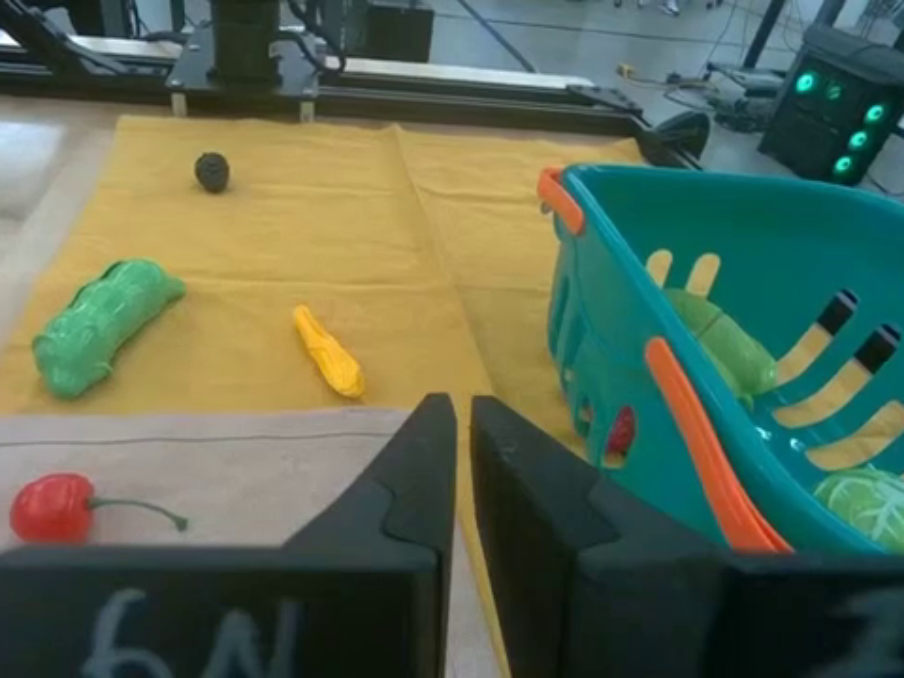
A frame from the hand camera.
Would moving the gripper right in the camera's view bring it closer to the small red toy berry near x=55, y=501?
no
Is less or more of the green fruit near x=893, y=509 found on the photo's right half than on its left half?
more
Measuring x from the photo's centre, increasing to the left, is the green fruit near x=893, y=509's horizontal error positive or negative?
negative
